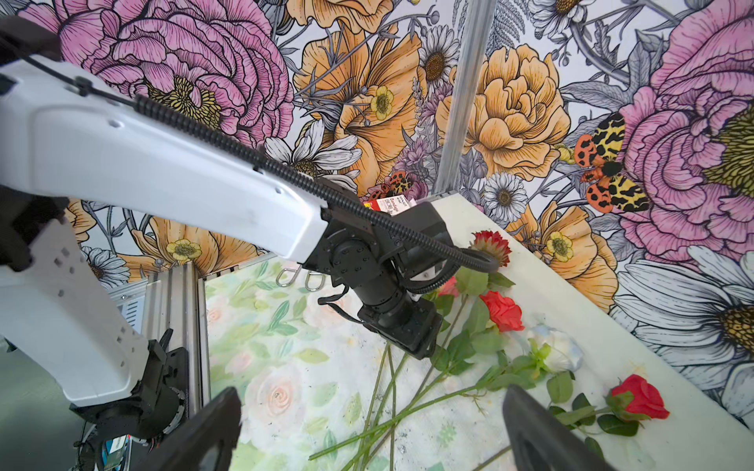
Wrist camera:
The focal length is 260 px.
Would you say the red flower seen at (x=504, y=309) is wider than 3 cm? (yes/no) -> Yes.
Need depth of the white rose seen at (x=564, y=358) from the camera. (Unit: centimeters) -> Its depth is about 40.4 cm.
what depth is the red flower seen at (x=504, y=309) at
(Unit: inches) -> Looks like 18.1 in.
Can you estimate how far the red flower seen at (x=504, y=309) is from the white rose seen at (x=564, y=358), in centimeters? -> Estimated: 10.3 cm.
